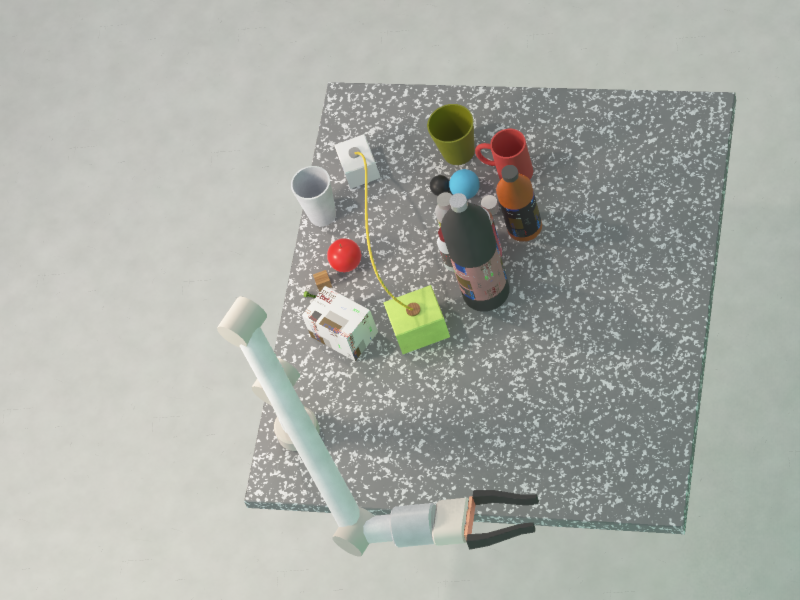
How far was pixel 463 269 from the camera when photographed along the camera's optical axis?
17.193 ft

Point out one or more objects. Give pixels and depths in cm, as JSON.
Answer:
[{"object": "bottle", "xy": [474, 255], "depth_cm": 519.5}, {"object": "cup", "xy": [453, 133], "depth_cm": 555.0}]

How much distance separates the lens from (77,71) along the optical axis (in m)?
6.921

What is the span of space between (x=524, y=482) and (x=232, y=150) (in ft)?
5.895

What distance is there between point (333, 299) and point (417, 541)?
0.552m

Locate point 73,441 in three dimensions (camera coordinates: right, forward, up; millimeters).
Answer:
(-714, 6401, -309)

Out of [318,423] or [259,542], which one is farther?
[259,542]

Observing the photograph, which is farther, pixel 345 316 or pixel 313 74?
pixel 313 74

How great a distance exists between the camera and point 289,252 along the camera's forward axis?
6549 mm

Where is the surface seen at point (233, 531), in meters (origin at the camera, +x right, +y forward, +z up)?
(-0.353, 6.214, -0.491)

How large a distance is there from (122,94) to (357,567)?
1.398m

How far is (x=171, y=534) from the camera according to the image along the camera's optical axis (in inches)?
245.57

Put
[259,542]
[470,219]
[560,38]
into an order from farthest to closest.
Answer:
[560,38]
[259,542]
[470,219]

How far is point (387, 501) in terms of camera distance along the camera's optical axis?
519.6 cm

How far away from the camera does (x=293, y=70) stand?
22.328 ft

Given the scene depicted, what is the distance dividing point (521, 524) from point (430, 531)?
0.159m

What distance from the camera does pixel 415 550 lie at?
611.1 centimetres

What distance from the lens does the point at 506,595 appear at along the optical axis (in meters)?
6.020
